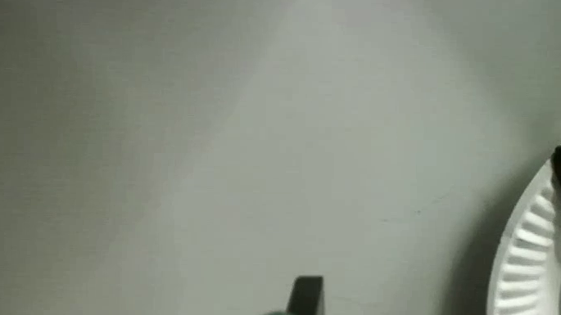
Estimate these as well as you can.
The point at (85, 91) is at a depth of 32.2 cm.
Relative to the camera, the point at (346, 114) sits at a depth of 30.2 cm.
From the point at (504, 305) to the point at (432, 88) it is 11.3 cm.
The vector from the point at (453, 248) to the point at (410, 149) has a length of 5.5 cm.
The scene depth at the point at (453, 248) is 29.5 cm.
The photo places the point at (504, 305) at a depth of 27.5 cm.
